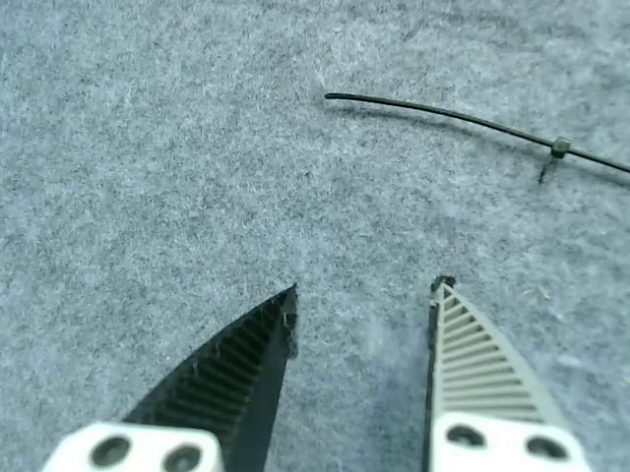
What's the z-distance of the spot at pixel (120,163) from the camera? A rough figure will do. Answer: Roughly 19 centimetres
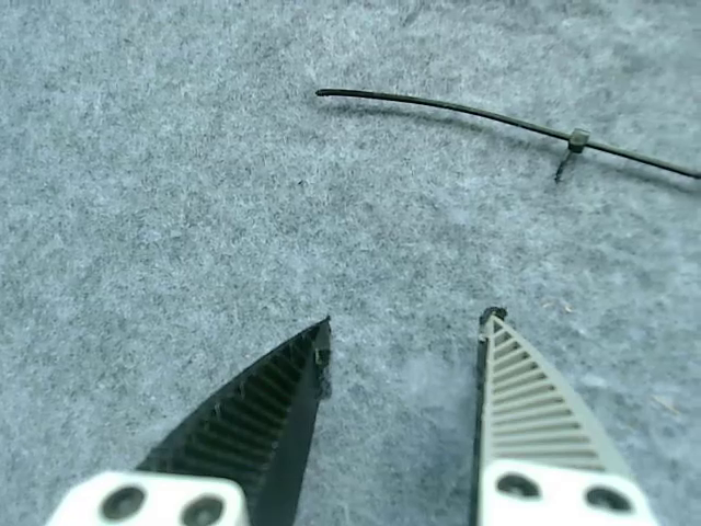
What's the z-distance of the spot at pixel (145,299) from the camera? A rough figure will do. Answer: Roughly 17 centimetres
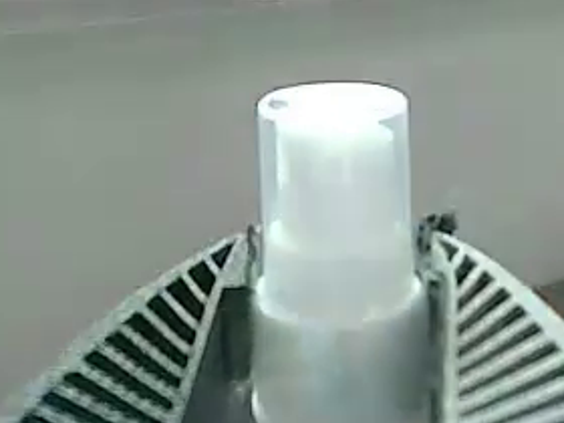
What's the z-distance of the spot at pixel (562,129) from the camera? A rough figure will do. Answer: Roughly 62 centimetres
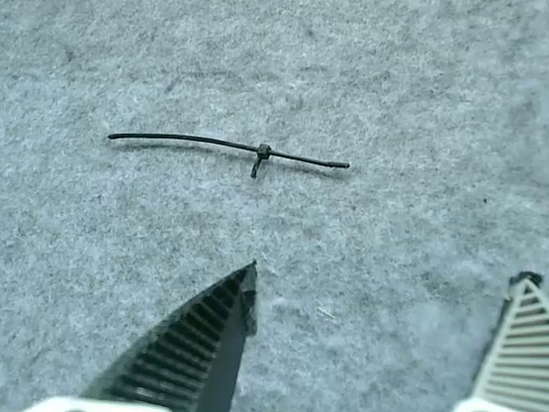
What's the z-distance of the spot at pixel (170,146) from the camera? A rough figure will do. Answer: Roughly 20 centimetres
